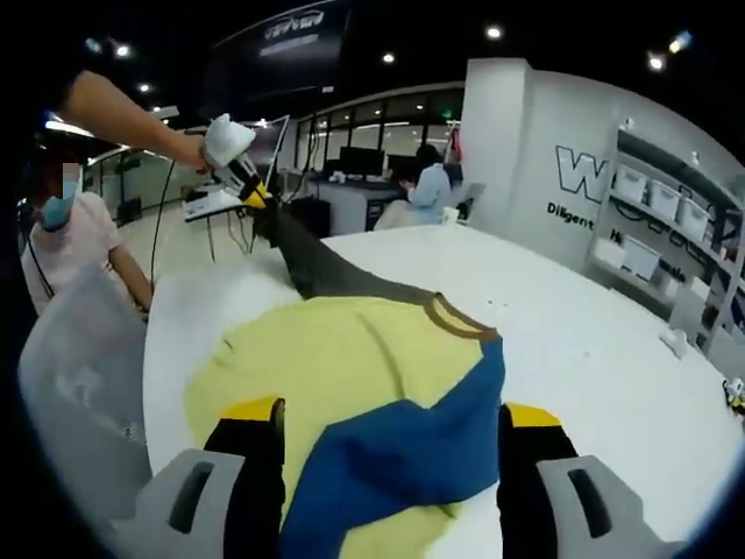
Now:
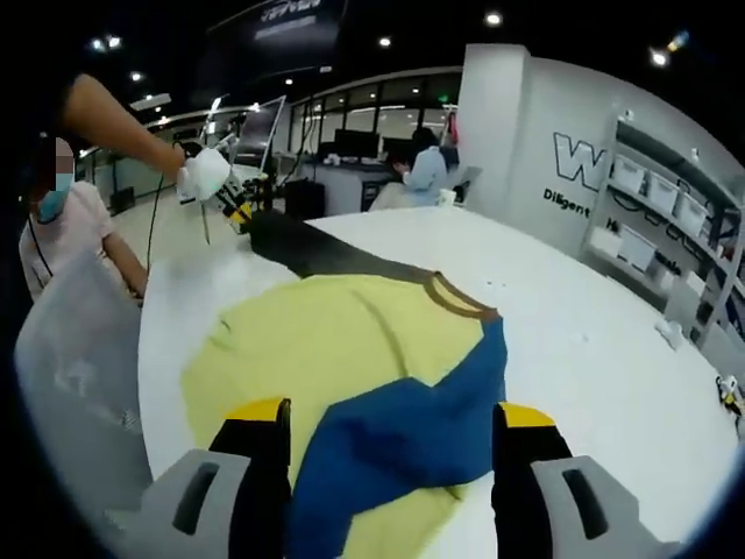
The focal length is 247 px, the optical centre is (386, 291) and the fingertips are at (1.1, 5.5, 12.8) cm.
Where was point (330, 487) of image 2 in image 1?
[326, 503]
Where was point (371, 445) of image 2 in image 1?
[368, 464]
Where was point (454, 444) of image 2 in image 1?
[451, 462]
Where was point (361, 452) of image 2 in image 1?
[358, 470]
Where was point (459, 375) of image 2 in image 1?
[456, 395]
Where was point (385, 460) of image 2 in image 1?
[381, 478]
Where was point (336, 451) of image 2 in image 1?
[333, 468]
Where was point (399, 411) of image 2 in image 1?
[397, 432]
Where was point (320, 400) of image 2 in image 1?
[318, 419]
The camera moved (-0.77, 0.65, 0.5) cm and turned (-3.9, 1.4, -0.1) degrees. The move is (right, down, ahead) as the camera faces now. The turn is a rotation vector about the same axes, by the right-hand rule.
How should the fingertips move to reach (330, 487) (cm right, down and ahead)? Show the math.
Same point in image 1: (326, 503)
Lens distortion: too large to triangulate
Depth by eye ≈ 14.1 cm
Right of the camera ≈ -4.3 cm
Down from the camera ≈ 15.0 cm
From the fingertips = (right, down, depth) - fingertips = (-4.3, 15.0, 14.1) - (1.1, 5.5, 12.8) = (-5.4, 9.5, 1.3) cm
Would closing now pinch that exact spot? no
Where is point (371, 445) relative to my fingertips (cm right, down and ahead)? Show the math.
Same point in image 1: (368, 464)
Lens distortion: too large to triangulate
Depth by eye ≈ 16.6 cm
Right of the camera ≈ -1.1 cm
Down from the camera ≈ 12.1 cm
From the fingertips = (right, down, depth) - fingertips = (-1.1, 12.1, 16.6) - (1.1, 5.5, 12.8) = (-2.2, 6.6, 3.8) cm
Would closing now pinch that exact spot? no
